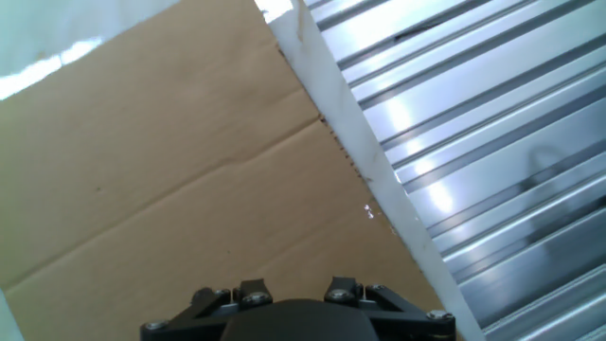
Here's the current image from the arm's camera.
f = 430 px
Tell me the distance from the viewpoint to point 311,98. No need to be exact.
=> 36 centimetres
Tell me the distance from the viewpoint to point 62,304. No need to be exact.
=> 33 centimetres
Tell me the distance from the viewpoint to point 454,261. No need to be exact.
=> 34 centimetres
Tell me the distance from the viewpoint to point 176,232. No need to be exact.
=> 34 centimetres
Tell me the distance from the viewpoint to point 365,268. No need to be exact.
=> 34 centimetres
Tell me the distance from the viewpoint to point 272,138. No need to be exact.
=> 35 centimetres
